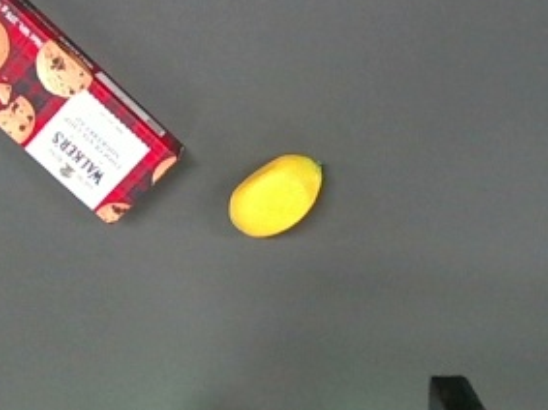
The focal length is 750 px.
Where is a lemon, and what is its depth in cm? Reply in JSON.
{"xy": [277, 196], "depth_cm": 58.5}
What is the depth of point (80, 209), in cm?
64.5
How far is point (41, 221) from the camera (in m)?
0.65
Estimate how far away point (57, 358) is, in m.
0.68
